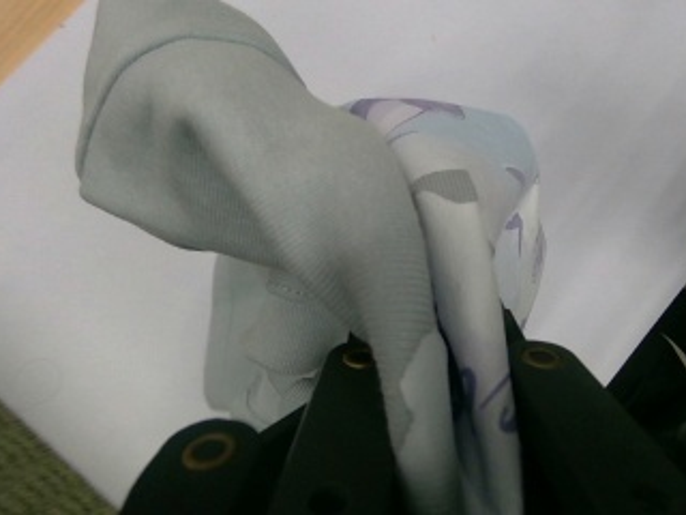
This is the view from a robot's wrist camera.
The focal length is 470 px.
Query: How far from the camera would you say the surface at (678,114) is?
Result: 350 mm
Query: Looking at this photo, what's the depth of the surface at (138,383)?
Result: 349 mm
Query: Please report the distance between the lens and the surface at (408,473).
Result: 61 mm
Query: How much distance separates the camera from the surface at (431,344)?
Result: 66 mm
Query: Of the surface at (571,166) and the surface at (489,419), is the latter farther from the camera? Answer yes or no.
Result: no
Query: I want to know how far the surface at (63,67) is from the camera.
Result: 366 mm
